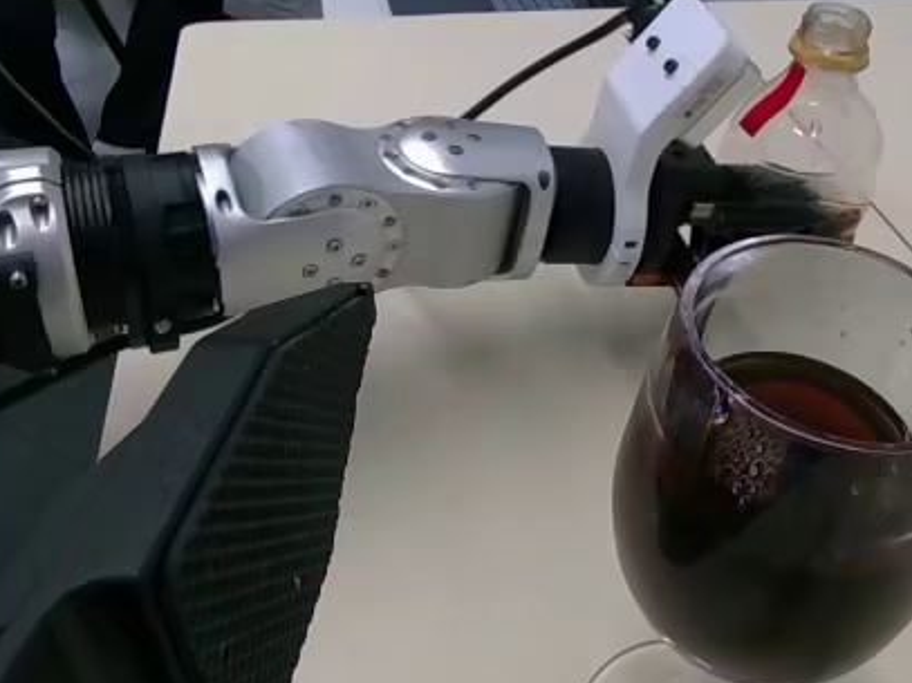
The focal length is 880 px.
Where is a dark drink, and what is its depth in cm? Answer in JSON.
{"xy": [780, 551], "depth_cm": 17.2}
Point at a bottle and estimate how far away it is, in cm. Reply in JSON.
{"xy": [810, 126], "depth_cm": 36.5}
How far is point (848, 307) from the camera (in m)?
0.20
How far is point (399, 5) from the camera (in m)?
0.94
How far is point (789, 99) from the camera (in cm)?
36.4
